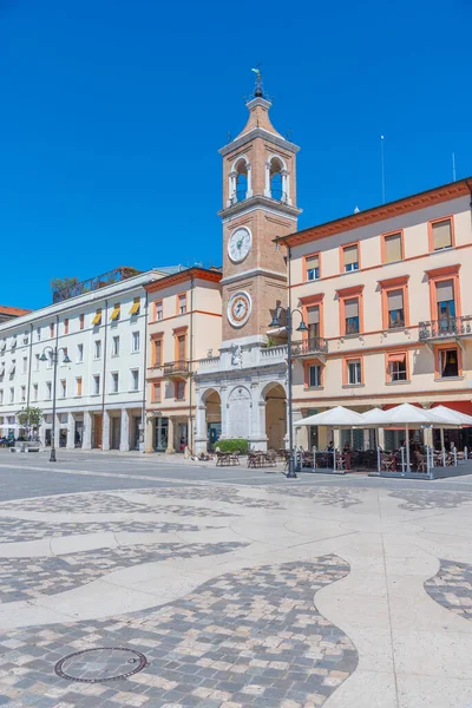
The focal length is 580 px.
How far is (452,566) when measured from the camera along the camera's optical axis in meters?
6.86

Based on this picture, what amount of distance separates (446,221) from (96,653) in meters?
29.8

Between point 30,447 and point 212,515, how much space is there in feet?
141

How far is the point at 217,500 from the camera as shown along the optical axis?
13555 millimetres

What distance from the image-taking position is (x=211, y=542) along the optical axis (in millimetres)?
8320

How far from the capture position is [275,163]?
42406 mm

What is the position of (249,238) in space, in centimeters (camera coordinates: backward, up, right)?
(-4000, 793, 93)

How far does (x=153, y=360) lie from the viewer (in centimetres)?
4772

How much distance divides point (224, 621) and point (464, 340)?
85.3 ft

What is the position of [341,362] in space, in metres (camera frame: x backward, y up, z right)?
(-33.78, -0.51, 6.14)

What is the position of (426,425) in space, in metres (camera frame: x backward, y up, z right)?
(-23.55, -2.90, 7.73)

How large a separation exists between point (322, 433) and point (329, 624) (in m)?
30.6

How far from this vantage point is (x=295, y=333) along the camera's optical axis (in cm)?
3694

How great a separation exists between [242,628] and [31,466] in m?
25.7

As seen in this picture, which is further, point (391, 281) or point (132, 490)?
point (391, 281)

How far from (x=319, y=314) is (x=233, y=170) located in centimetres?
1431

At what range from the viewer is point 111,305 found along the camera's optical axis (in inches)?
2092

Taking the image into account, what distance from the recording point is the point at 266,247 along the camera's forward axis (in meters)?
39.7

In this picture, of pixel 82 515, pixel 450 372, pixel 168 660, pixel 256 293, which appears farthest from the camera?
pixel 256 293

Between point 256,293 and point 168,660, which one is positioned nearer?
point 168,660

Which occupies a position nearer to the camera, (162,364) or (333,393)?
(333,393)

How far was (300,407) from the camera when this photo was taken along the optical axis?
3559 cm

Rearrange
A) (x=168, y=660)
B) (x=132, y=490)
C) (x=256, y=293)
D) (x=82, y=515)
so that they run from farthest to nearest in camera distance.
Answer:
(x=256, y=293)
(x=132, y=490)
(x=82, y=515)
(x=168, y=660)
